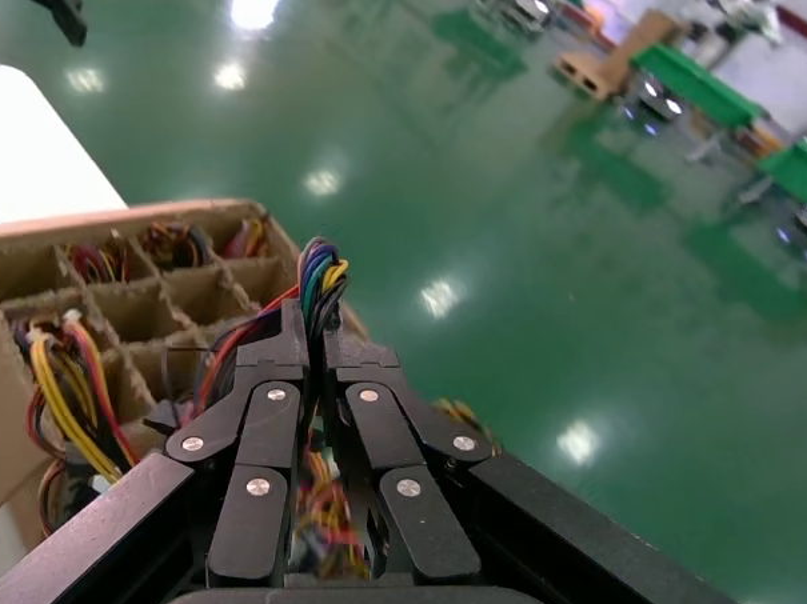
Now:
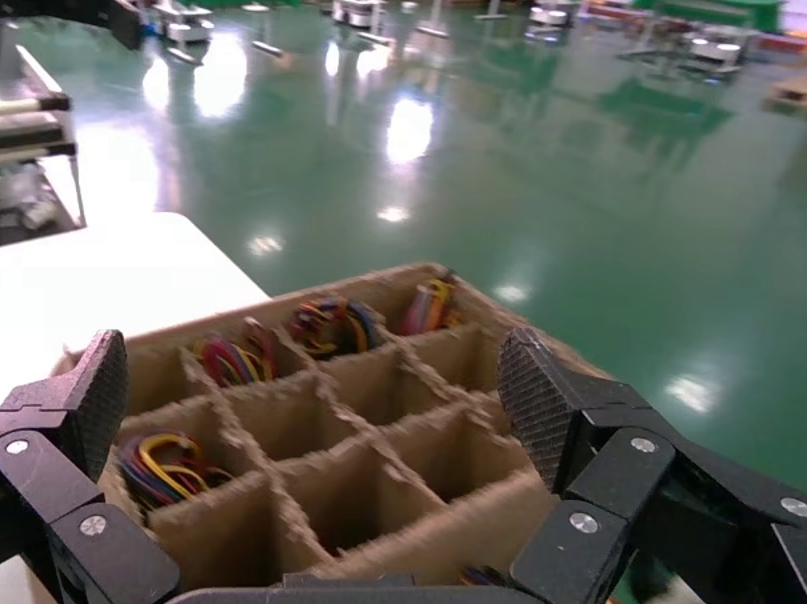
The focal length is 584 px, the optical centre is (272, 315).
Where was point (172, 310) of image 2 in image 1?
[17, 179]
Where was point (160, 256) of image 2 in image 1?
[4, 118]
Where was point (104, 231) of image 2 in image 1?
out of view
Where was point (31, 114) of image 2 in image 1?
out of view
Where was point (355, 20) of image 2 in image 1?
out of view
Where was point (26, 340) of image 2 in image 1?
out of view
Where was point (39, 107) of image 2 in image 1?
out of view
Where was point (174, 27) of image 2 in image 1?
out of view
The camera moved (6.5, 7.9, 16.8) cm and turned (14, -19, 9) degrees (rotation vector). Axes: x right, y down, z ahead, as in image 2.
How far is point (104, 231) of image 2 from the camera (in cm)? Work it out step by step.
In image 1: out of view, so can't triangulate
Depth by eye ≈ 112.8 cm
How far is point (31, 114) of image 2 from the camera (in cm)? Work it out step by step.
In image 1: out of view, so can't triangulate
Depth by eye ≈ 145.0 cm
